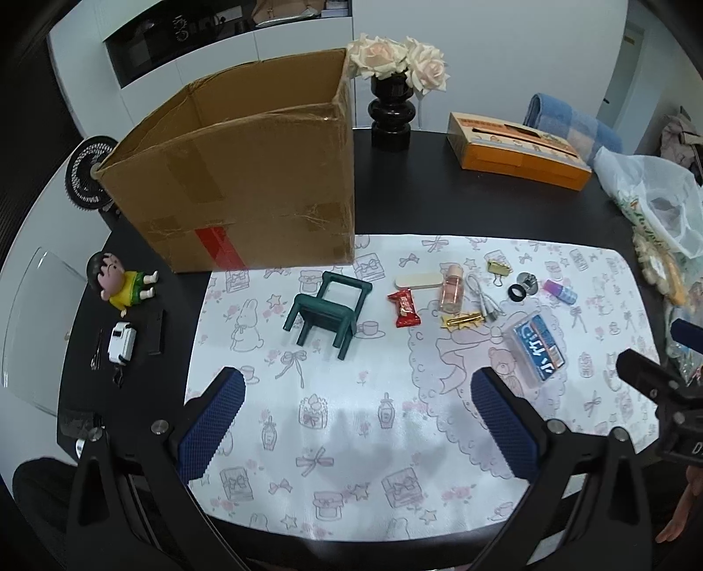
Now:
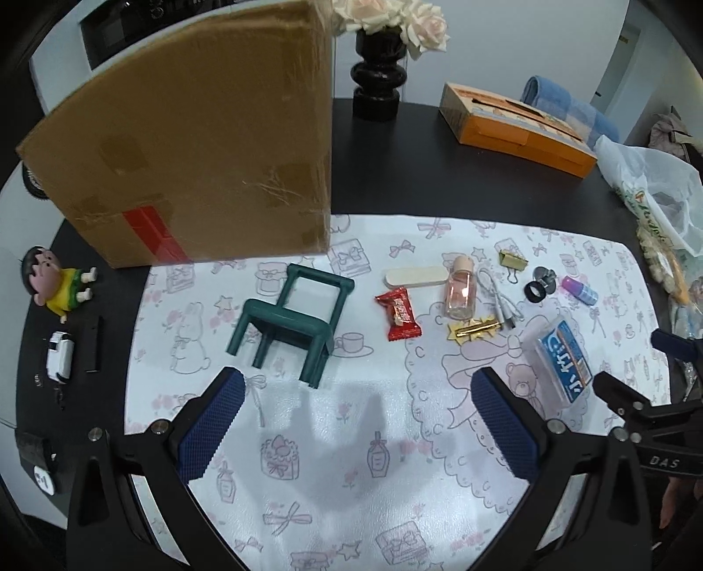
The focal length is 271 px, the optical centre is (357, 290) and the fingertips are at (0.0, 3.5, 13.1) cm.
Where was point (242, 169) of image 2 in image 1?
[291, 205]
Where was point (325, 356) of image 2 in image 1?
[350, 336]
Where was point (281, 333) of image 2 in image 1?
[318, 321]
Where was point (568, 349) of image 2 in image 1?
[540, 337]
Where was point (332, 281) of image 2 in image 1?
[356, 284]
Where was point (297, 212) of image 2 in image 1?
[330, 234]
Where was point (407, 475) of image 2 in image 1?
[408, 428]
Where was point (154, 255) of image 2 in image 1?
[215, 263]
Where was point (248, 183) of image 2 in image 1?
[296, 215]
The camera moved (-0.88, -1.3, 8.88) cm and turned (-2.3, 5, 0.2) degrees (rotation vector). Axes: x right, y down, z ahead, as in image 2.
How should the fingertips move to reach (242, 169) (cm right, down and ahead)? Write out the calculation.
In image 1: (291, 205)
Lens distortion: too large to triangulate
Estimated depth: about 14.8 cm
Right of the camera: about -7.3 cm
Down from the camera: about -7.7 cm
From the fingertips = (right, down, depth) - fingertips = (-7.3, -7.7, 14.8) - (0.0, 3.5, 13.1) = (-7.3, -11.2, 1.7) cm
Between the fingers? no
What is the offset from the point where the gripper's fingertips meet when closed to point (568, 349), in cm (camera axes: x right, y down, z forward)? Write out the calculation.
In image 1: (540, 337)
Lens distortion: too large to triangulate
Estimated depth: about 20.1 cm
Right of the camera: about 20.7 cm
Down from the camera: about 5.8 cm
From the fingertips = (right, down, depth) - fingertips = (20.7, 5.8, 20.1) - (0.0, 3.5, 13.1) = (20.7, 2.3, 7.0) cm
Between the fingers? no
